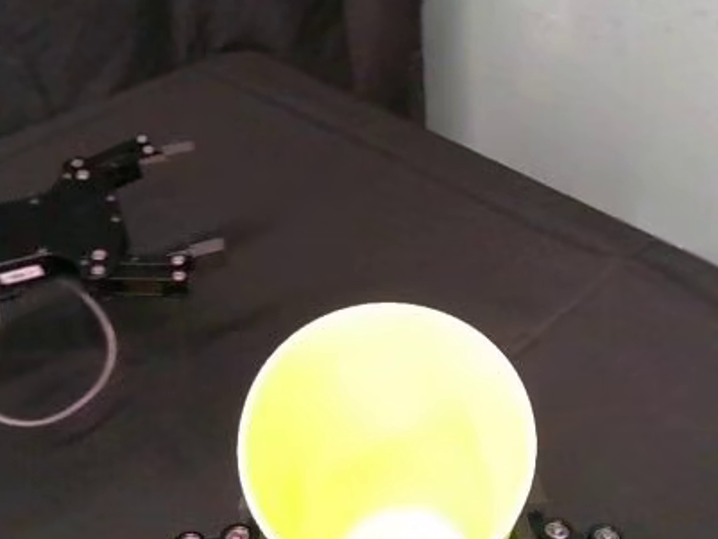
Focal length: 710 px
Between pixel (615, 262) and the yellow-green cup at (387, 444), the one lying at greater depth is pixel (615, 262).
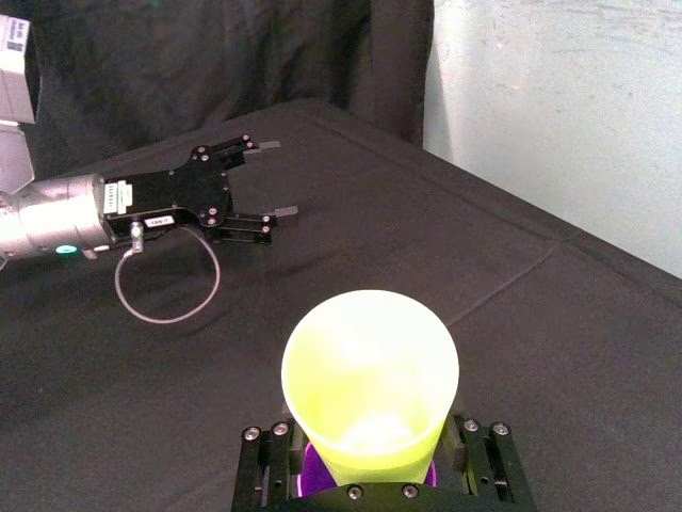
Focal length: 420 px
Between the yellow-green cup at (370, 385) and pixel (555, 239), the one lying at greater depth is pixel (555, 239).
